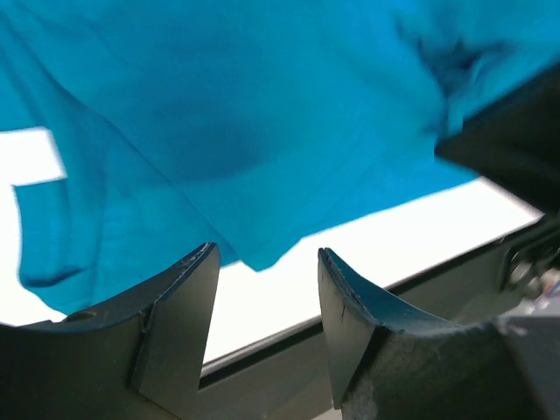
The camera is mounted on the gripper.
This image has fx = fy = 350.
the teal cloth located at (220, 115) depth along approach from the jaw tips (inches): 3.2
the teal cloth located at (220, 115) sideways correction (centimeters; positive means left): 2.9
